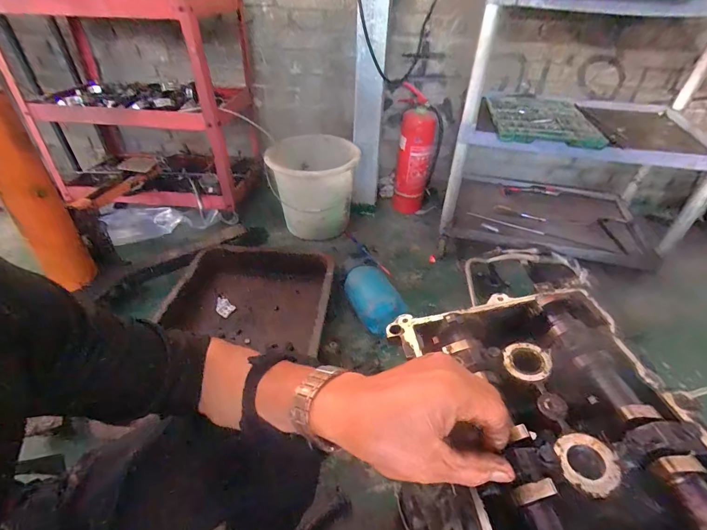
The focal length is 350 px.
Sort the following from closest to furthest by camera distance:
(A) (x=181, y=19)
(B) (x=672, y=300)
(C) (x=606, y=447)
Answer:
(C) (x=606, y=447) < (A) (x=181, y=19) < (B) (x=672, y=300)

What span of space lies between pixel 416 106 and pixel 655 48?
77.9cm

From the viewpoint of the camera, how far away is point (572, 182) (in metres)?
1.494

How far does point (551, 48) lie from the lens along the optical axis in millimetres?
1197

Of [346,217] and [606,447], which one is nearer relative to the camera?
[606,447]

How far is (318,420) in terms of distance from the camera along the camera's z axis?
25.2 centimetres

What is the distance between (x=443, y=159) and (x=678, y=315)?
0.903 meters

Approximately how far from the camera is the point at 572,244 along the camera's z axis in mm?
1124

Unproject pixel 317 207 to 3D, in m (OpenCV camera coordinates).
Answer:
(-0.122, -0.199, 1.214)

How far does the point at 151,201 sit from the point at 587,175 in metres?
1.671

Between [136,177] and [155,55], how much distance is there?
0.461 metres

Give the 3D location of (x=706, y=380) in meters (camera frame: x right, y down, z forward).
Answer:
(1.009, 0.332, 1.011)

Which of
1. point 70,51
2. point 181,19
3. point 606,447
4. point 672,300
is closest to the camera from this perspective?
point 606,447

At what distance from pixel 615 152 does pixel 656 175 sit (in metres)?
0.685

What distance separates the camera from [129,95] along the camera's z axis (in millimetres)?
1211

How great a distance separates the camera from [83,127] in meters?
1.496

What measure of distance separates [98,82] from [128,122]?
1.101 ft

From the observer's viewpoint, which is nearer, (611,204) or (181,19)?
(181,19)

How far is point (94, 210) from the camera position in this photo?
125.9cm

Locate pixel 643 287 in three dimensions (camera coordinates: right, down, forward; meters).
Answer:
(0.907, 0.070, 1.105)

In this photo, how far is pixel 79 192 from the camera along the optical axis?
1.281 meters

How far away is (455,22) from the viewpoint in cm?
117.3

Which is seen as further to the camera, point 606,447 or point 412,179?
point 412,179
